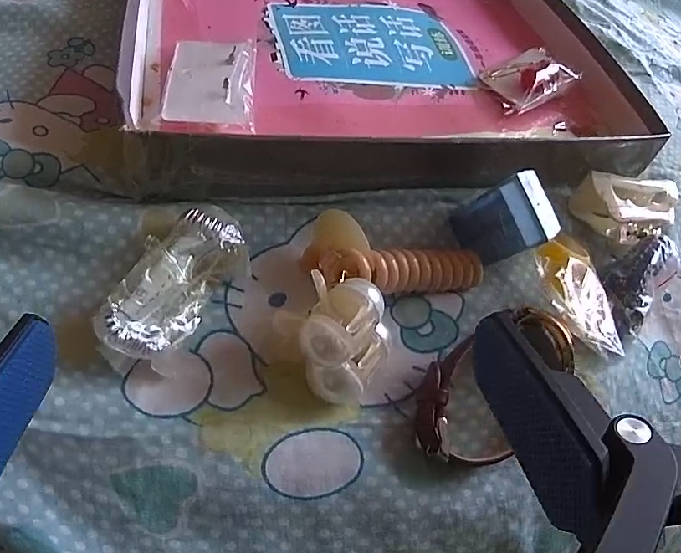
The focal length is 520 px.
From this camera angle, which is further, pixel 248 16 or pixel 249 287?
pixel 248 16

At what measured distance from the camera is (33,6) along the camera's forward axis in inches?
8.99

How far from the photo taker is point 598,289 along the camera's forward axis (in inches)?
8.29

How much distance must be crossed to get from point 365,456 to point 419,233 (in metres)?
0.099

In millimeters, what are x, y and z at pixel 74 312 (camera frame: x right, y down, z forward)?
(-96, 16, 172)

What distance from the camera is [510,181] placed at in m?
0.204

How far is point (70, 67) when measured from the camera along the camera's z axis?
0.230m

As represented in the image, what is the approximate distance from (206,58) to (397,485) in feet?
0.700

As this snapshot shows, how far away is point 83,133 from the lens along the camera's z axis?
0.692 ft

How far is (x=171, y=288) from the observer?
6.85 inches

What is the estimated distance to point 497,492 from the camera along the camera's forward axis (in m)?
0.184

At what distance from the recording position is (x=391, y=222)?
225 mm

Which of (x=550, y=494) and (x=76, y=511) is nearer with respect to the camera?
(x=550, y=494)

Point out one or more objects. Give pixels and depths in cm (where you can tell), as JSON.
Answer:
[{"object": "blue case", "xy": [504, 217], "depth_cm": 20.6}, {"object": "wooden spiral", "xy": [419, 269], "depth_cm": 21.0}, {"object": "crumpled clear wrapper", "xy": [169, 291]}, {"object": "clear hair clip", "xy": [341, 332]}, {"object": "dark shallow box", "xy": [386, 154], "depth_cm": 20.3}, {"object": "earring bag", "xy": [206, 82], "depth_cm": 22.6}]

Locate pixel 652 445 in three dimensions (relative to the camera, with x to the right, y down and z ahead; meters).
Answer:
(0.050, 0.029, 0.069)

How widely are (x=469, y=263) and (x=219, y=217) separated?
107 mm

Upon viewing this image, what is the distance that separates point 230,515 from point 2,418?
101 millimetres

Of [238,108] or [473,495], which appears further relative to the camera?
[238,108]
